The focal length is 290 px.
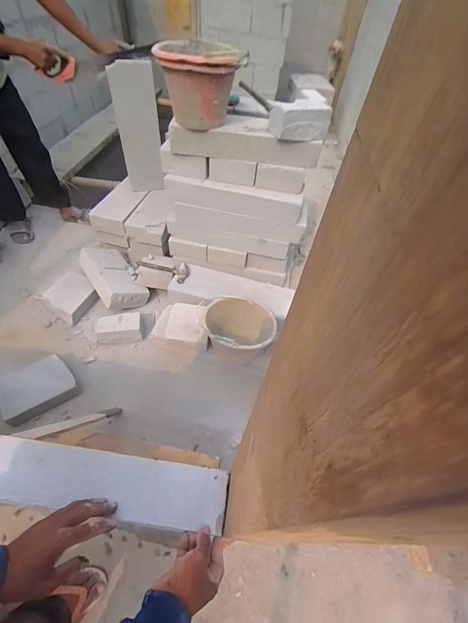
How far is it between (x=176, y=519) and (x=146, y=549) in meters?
0.654

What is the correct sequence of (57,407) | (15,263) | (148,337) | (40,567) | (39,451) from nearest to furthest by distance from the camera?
(40,567) < (39,451) < (57,407) < (148,337) < (15,263)

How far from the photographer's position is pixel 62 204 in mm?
2222

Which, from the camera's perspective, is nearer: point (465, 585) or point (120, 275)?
point (465, 585)

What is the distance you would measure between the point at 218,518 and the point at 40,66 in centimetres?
172.1

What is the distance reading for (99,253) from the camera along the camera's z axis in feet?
5.523

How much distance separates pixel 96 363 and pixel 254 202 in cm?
105.2

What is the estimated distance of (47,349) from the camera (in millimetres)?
1394

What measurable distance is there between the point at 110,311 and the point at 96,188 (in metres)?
1.449

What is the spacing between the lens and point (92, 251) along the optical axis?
5.557 feet

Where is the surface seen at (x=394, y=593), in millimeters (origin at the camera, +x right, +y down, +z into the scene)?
(526, 926, 939)

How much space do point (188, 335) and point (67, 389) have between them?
554mm

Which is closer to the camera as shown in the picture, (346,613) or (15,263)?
(346,613)

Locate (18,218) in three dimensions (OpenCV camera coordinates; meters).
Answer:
(-1.429, -0.619, 1.899)

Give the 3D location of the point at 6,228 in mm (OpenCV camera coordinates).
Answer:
(-1469, -539, 1845)

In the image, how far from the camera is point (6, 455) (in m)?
0.540

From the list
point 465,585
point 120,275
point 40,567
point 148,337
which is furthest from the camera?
point 120,275

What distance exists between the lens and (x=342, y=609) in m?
0.897

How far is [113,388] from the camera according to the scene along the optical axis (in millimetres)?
1280

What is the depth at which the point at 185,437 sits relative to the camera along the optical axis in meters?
1.168

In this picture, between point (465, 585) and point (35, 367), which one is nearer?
point (465, 585)

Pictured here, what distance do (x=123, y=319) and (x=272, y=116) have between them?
1.122m

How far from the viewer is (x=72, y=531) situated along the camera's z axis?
0.413m
